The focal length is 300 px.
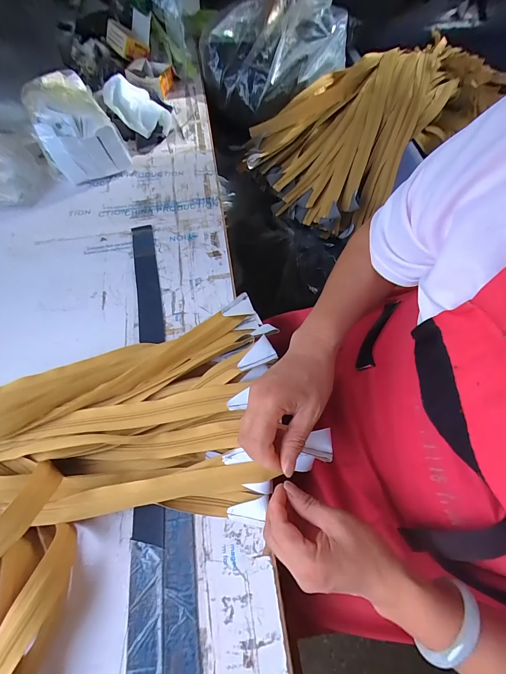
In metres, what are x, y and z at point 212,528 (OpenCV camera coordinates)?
(-0.048, 0.229, 0.363)

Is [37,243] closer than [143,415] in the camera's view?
No

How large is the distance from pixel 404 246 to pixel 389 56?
70.2cm

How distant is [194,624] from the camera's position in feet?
1.067

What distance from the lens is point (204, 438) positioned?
1.164ft

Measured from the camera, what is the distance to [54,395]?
392mm

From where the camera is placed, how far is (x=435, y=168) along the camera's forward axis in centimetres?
26.5

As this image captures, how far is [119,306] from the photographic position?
497 millimetres

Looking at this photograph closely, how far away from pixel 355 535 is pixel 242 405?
0.167 m

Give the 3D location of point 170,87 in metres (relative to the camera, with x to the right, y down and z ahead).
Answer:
(-0.197, -0.599, 0.728)

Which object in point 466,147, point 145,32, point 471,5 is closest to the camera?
point 466,147

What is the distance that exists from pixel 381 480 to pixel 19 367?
54.9 centimetres

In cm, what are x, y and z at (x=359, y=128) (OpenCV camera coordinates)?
(25.1, -49.3, 71.7)

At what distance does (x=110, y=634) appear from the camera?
12.70 inches

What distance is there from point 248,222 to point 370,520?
74.0cm

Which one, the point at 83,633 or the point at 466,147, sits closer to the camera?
the point at 466,147

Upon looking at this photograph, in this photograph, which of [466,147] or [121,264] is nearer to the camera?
[466,147]

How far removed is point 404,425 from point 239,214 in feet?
2.275

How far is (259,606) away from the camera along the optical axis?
331 mm

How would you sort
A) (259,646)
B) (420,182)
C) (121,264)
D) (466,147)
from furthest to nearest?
(121,264)
(259,646)
(420,182)
(466,147)

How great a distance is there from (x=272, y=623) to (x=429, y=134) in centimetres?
102.4

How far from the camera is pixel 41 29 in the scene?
2.242ft

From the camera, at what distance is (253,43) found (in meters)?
0.749
